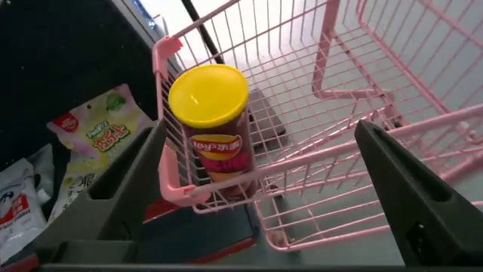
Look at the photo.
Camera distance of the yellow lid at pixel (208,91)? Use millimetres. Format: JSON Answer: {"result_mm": 212}
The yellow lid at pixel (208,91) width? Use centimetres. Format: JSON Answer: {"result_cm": 6.9}
